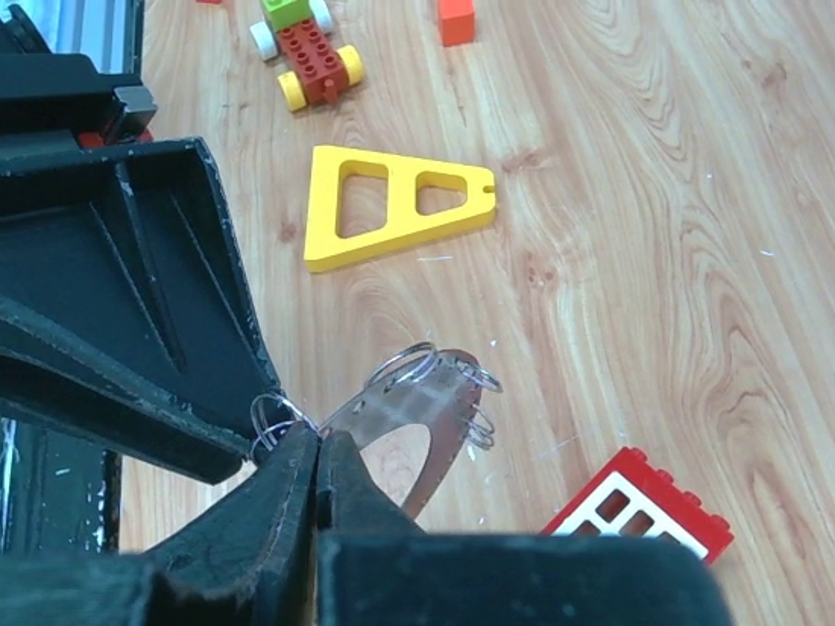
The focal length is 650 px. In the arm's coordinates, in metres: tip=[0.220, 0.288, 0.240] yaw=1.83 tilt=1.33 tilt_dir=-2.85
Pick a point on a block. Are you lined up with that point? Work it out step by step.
Block: at (409, 173)
Going straight down, the gripper lands at: (390, 574)
Error right in the picture ≈ 0.021 m
Error up in the picture ≈ 0.256 m
Picture right, in the arm's axes = (cos(yaw), sin(yaw)) = (cos(1.83), sin(1.83)) = (-0.256, 0.967)
Picture up, in the arm's axes = (-sin(yaw), cos(yaw)) = (-0.967, -0.256)
Move = error right * picture right + error up * picture up = 0.021 * (-0.256, 0.967) + 0.256 * (-0.967, -0.256) = (-0.253, -0.045) m
Target = tip + move = (0.220, 0.288) + (-0.253, -0.045) = (-0.033, 0.243) m
Distance to move = sqrt((-0.253)^2 + (-0.045)^2) = 0.257 m
Lined up (within 0.02 m)? 0.257 >= 0.02, so no
